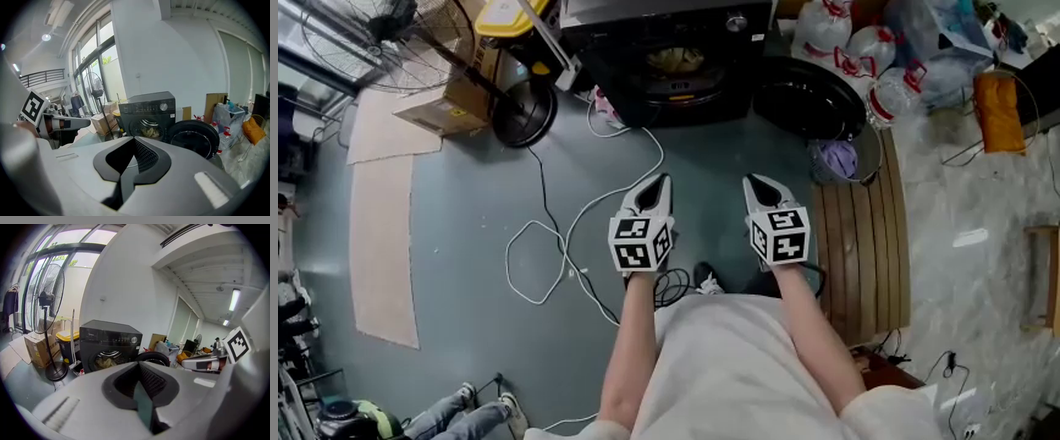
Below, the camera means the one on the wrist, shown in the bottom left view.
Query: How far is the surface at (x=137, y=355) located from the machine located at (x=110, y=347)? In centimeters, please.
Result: 32.8 cm
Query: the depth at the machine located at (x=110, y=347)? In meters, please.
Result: 0.538 m
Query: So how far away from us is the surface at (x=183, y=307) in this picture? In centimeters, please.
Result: 225.6 cm
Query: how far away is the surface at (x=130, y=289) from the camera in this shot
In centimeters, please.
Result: 114.1 cm
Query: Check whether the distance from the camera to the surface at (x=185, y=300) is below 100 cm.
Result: no
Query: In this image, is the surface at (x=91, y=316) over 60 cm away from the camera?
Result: yes
